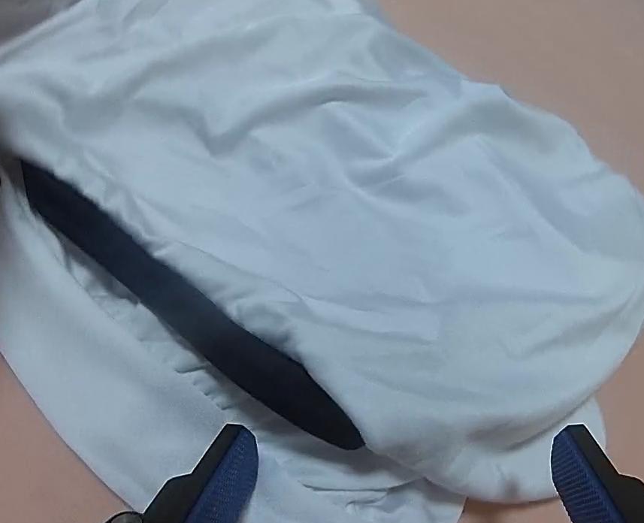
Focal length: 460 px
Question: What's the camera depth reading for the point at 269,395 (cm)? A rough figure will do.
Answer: 14

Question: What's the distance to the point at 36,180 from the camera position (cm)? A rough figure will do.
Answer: 16

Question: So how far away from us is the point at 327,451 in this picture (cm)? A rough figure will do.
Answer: 15

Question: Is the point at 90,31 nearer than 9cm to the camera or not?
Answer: no

